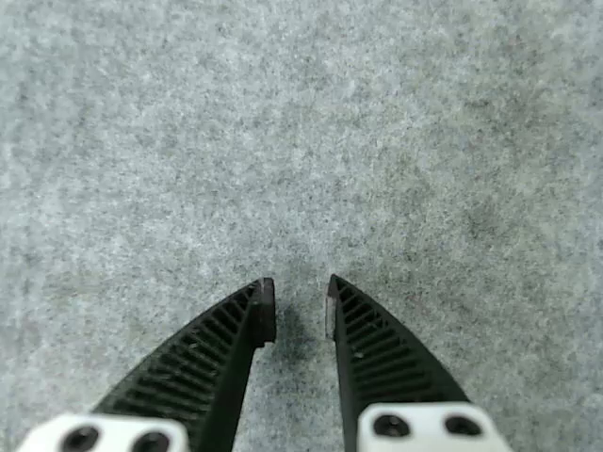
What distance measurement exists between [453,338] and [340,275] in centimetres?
4.1

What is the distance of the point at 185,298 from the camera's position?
0.461 feet

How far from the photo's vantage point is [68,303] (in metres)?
0.14

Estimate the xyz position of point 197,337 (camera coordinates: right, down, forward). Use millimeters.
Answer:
(-21, 26, 96)

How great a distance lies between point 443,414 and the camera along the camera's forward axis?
0.07 metres

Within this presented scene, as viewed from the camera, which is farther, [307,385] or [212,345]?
[307,385]

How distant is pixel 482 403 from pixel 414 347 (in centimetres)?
6.3

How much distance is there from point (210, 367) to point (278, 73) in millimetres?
98

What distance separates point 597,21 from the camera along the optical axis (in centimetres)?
14.7

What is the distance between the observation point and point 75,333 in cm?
14.1

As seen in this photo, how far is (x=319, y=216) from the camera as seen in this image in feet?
0.47

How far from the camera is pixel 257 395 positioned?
138 mm

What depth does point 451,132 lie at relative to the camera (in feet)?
0.47

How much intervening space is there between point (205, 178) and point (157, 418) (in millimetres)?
84

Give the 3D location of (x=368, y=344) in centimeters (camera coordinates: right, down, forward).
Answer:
(1.8, 2.8, 9.6)

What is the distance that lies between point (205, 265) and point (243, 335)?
0.04m

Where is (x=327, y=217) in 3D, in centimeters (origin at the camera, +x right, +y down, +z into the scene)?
(1.2, -0.1, 14.2)

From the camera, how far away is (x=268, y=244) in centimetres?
14.1

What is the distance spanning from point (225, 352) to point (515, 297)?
0.10m

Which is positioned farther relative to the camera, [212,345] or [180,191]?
[180,191]

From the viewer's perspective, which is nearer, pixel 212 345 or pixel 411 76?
pixel 212 345
